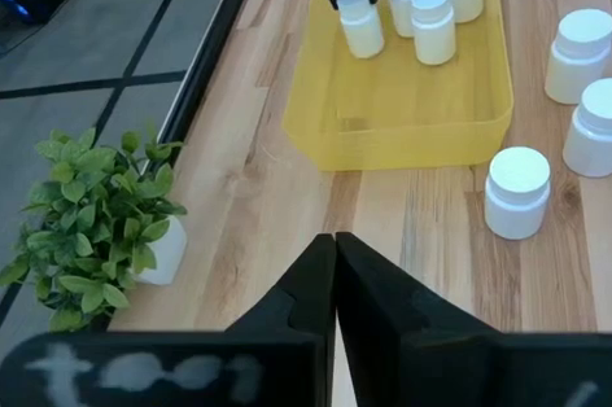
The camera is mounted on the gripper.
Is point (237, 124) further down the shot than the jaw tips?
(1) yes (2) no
2
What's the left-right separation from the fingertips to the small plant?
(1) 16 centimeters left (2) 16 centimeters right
1
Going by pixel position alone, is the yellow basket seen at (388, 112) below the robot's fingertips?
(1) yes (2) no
2
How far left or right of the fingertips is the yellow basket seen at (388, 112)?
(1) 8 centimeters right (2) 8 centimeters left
1
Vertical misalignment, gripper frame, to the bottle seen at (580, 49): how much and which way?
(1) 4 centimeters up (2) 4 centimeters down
1
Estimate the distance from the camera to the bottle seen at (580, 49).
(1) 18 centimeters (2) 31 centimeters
2
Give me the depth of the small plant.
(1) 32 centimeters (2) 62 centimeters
1
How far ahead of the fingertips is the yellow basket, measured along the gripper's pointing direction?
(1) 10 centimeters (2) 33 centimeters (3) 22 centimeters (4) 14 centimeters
2
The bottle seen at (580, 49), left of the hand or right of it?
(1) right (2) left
1
